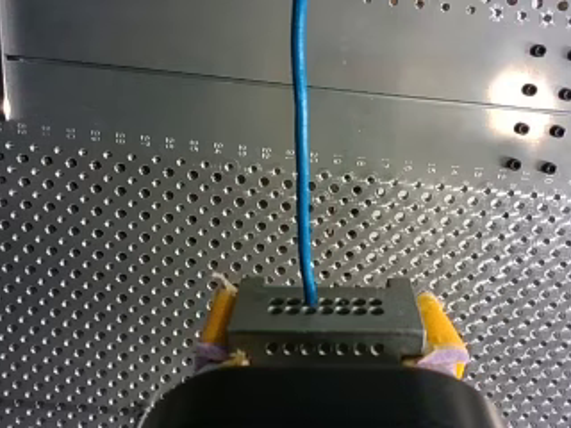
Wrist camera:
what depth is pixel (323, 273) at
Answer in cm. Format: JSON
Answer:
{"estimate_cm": 48.2}
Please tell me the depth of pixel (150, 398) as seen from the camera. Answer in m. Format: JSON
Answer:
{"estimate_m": 0.524}
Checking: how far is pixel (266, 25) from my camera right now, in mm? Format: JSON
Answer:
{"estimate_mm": 423}
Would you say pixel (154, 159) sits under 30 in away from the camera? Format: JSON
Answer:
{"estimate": true}
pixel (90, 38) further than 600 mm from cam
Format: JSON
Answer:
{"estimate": false}
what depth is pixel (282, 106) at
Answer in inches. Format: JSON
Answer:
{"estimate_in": 17.3}
